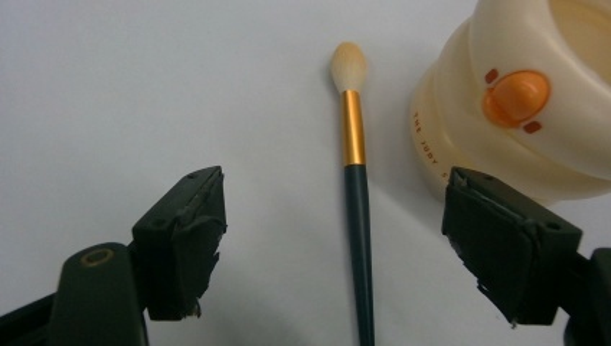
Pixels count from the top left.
Calculate the distance from the brush at <356, 179> to the spot at <601, 147>. I need it in cm. Round it. Leave out the unit.

10

Which is nearer in depth, the cup at <532, 101> or the brush at <356, 179>?

cup

Is the spot at <179, 310> farther from the camera than the spot at <343, 304>? Return a boolean.

False

Tell me the distance between the camera and the spot at <601, 147>. I need it in cm. Round it. Leave out the unit.

10

Tell which is farther away: the spot at <359, 22> or the spot at <494, 232>.

spot at <359, 22>

